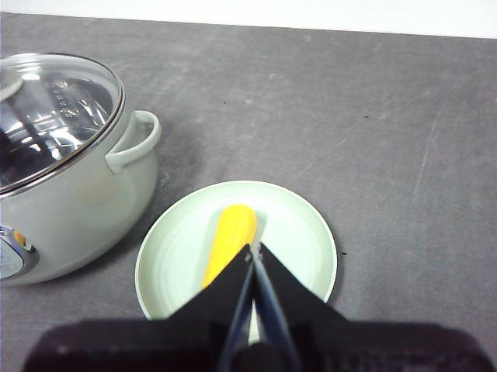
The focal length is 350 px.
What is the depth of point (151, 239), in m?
0.37
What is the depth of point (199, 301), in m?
0.09
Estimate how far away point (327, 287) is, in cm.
32.3
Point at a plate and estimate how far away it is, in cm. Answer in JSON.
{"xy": [179, 248], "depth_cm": 38.2}
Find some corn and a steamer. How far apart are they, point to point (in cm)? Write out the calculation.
Corn: at (227, 241), depth ≈ 34.3 cm
Steamer: at (63, 187), depth ≈ 29.3 cm
Offset in the image plane ≈ 14.3 cm
Depth offset = 34.3 - 29.3 = 5.0 cm
Straight-line distance = √(offset in the image plane² + depth offset²) = √(14.3² + 5.0²) = 15.1 cm
